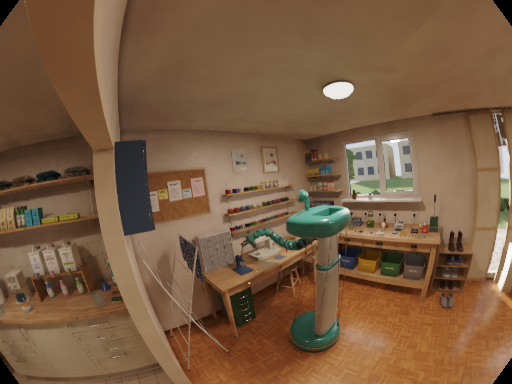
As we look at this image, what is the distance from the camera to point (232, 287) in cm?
158.4

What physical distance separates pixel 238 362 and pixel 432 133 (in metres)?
3.644

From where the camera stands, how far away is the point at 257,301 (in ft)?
7.770

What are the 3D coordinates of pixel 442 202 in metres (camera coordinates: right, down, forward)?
(2.603, 0.147, 1.611)

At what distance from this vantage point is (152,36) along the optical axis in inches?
20.13

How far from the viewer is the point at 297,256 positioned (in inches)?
88.29

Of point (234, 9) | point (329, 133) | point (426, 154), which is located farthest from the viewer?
point (329, 133)

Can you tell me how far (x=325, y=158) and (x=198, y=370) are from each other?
11.178 ft

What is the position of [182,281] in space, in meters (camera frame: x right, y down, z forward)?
(-0.865, 1.054, 1.868)

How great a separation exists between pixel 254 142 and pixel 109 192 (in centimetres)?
209.8

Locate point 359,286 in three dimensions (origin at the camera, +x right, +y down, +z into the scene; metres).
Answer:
(1.574, 1.437, 2.228)

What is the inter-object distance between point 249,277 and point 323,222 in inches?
40.20

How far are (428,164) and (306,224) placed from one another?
223.3 centimetres

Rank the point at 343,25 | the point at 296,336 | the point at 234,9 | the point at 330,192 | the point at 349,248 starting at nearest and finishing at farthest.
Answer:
the point at 234,9 < the point at 343,25 < the point at 296,336 < the point at 349,248 < the point at 330,192

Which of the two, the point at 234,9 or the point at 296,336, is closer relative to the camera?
the point at 234,9

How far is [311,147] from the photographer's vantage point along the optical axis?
131.29 inches

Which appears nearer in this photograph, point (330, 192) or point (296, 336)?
point (296, 336)

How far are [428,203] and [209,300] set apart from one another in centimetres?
327.9

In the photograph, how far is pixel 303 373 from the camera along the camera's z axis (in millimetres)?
1036

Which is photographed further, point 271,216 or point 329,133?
point 329,133

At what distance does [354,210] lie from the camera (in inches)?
110.44

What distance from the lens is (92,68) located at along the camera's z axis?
21.9cm

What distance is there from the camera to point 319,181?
330.4cm
